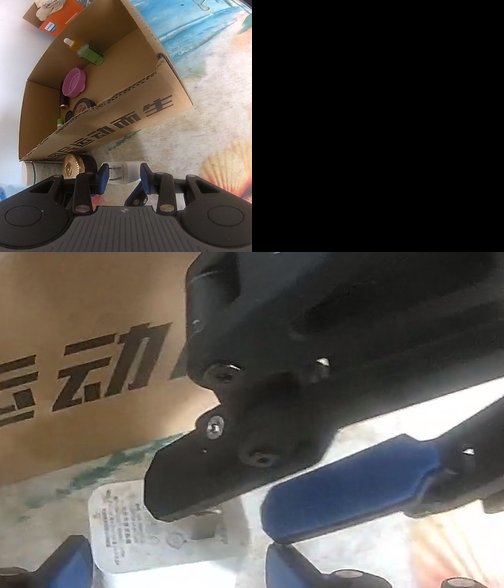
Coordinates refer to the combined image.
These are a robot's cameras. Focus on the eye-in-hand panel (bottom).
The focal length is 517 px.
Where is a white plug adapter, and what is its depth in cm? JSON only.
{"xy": [167, 560], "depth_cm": 11.9}
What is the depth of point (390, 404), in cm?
7.0
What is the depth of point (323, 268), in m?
0.05
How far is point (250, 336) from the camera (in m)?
0.06
